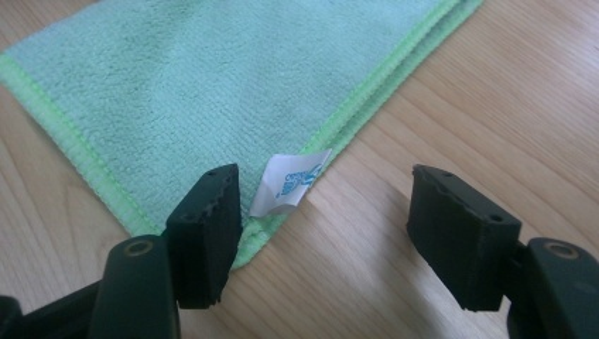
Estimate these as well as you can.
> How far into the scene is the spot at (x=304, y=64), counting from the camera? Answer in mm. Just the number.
132
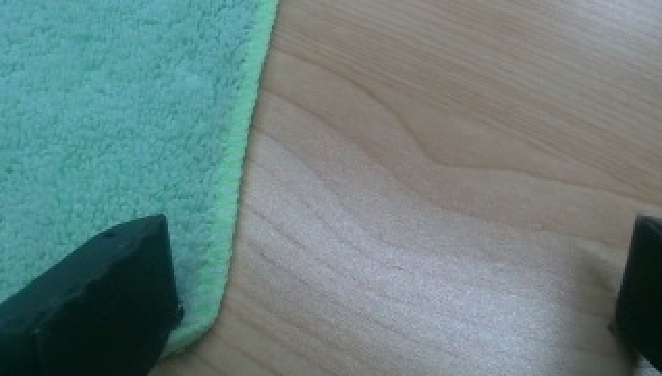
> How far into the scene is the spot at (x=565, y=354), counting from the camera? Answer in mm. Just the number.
91
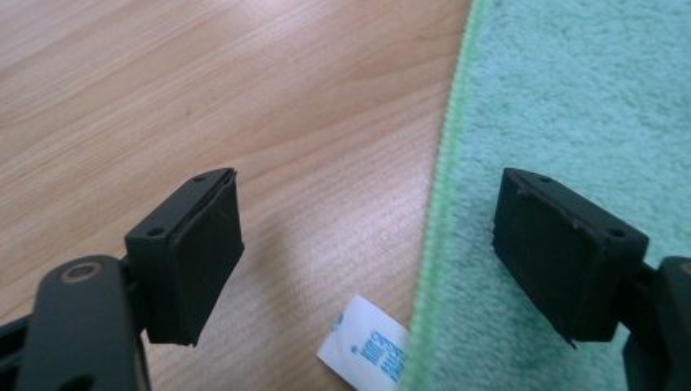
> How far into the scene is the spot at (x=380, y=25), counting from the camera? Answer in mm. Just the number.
139
